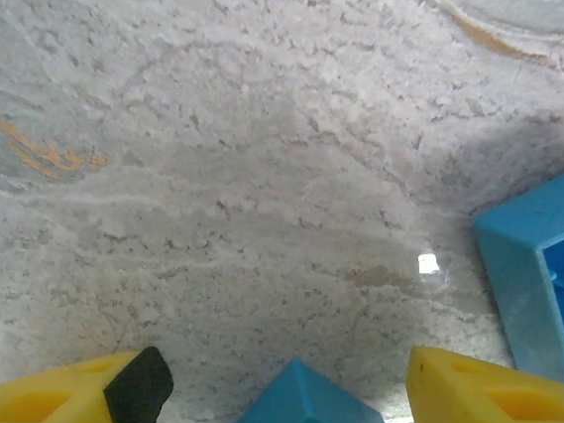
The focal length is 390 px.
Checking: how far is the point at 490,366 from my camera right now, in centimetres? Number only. 7.6
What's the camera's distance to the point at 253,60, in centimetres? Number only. 7.7
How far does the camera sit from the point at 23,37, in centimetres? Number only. 7.1
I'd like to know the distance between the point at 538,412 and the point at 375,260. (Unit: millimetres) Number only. 41
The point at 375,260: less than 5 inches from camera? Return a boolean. true
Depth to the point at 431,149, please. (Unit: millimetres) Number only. 86
